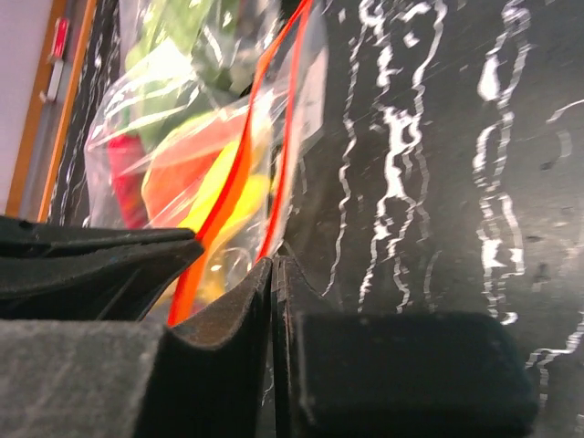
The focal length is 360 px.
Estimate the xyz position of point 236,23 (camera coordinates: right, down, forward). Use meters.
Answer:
(-0.046, -0.162, 0.290)

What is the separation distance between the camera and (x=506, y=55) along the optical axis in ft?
0.67

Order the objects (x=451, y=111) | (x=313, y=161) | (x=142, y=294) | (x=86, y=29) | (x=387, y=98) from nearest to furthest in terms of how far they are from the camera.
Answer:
(x=142, y=294)
(x=451, y=111)
(x=387, y=98)
(x=313, y=161)
(x=86, y=29)

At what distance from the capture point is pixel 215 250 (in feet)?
0.88

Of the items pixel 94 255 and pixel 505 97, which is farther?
pixel 505 97

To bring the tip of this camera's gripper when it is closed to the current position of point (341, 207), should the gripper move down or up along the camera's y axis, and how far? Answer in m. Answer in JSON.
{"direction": "up", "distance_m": 0.027}

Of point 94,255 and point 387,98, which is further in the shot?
point 387,98

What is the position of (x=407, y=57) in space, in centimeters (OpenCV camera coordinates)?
(7.8, -11.2, 24.1)

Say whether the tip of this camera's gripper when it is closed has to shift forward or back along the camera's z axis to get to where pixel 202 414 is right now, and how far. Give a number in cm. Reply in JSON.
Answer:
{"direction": "back", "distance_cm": 9.4}

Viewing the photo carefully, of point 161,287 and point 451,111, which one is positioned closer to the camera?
point 161,287

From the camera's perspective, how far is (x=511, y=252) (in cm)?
18.8

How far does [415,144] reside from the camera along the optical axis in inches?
9.01

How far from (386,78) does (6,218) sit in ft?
0.77

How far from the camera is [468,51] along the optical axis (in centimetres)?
21.7

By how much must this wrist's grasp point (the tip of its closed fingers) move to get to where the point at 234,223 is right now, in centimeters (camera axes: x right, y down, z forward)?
(-3.6, -1.6, 12.1)

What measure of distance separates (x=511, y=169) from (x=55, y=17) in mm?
830

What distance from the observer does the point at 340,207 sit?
25.6 cm

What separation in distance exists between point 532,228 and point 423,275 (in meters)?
0.06

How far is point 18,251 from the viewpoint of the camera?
15.0cm

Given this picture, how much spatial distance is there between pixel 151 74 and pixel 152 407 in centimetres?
31.3

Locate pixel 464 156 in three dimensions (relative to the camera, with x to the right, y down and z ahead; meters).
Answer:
(0.101, -0.039, 0.209)

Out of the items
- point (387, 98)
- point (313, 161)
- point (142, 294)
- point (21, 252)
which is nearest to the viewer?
point (21, 252)

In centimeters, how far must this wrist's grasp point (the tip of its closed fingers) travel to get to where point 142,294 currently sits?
8.6

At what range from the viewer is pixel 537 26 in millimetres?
196

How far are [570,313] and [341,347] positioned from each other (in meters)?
0.19

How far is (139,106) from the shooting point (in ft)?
1.02

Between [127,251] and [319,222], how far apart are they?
136 mm
